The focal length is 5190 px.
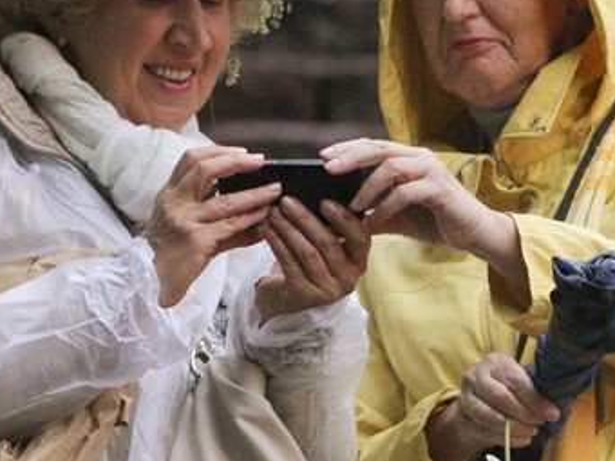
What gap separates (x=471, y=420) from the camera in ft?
25.0

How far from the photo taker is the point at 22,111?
7947mm

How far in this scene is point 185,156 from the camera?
747cm

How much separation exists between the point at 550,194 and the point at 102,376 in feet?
3.56

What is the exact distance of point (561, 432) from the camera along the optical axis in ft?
25.1

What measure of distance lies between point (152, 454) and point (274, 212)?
1.59ft

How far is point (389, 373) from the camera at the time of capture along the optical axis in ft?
27.5

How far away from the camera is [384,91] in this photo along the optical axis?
8821 millimetres

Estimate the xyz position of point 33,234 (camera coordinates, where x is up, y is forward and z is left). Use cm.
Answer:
(-1, 774, 41)

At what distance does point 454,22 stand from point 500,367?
875 millimetres

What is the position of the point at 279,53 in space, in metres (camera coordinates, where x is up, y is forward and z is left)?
(0.53, 15.61, 0.08)

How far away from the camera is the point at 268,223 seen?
7.55 m

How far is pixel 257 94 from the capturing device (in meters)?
15.2

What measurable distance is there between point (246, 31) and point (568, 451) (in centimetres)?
133

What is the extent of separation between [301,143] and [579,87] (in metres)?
6.24

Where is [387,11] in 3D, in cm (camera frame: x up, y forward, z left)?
(37, 869, -13)

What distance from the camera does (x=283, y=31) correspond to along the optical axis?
51.4 feet

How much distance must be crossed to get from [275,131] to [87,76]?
6640 mm
